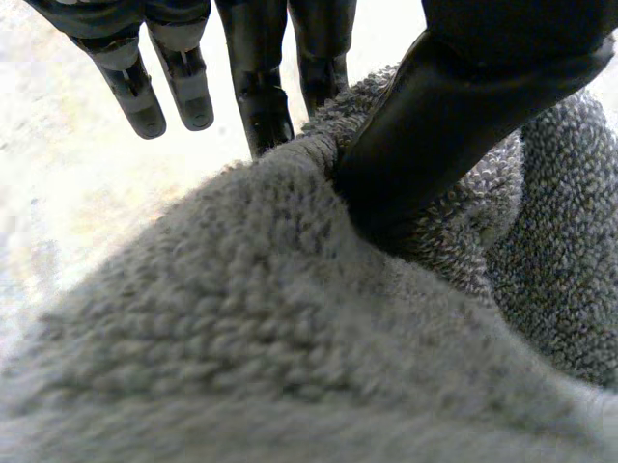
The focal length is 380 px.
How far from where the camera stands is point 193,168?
0.631m

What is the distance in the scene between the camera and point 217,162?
0.639 metres

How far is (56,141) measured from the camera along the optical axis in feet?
1.951

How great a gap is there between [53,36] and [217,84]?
0.266 m

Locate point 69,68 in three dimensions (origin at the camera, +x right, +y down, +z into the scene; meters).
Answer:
(-0.386, -0.268, 0.602)

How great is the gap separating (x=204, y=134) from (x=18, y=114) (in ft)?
0.924

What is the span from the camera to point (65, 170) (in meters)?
0.596

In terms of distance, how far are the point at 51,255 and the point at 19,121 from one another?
0.216 meters

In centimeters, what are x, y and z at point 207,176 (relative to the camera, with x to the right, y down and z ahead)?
(-17.2, -9.9, 63.5)

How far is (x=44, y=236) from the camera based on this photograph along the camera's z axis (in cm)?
58.7

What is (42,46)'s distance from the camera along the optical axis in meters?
0.597

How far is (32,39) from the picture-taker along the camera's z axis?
59.6 cm

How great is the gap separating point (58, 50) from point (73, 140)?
0.146 metres

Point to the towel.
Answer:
(290, 339)

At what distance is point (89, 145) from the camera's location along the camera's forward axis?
0.604 metres
